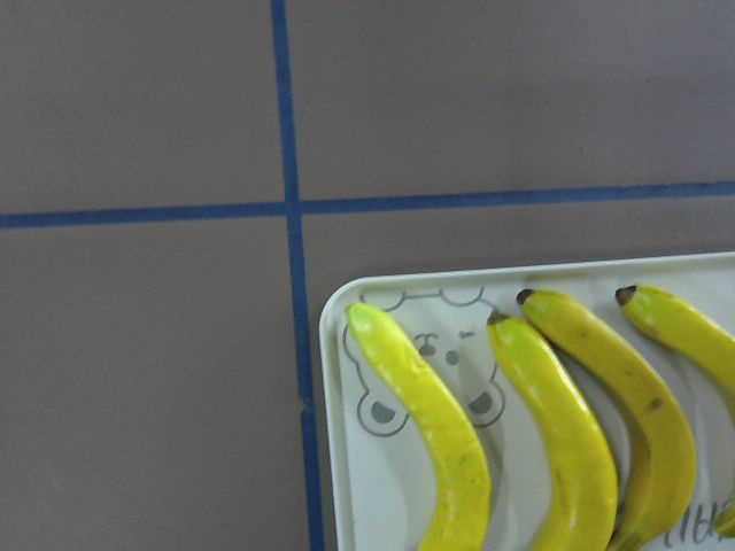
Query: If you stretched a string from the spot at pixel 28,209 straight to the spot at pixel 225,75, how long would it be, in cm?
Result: 16 centimeters.
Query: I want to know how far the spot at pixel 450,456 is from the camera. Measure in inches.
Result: 13 inches.
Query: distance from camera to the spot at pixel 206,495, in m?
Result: 0.36 meters.
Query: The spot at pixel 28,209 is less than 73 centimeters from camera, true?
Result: Yes.
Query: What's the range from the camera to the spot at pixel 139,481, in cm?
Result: 35 centimeters.
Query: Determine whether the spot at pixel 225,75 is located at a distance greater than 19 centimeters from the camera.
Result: Yes.
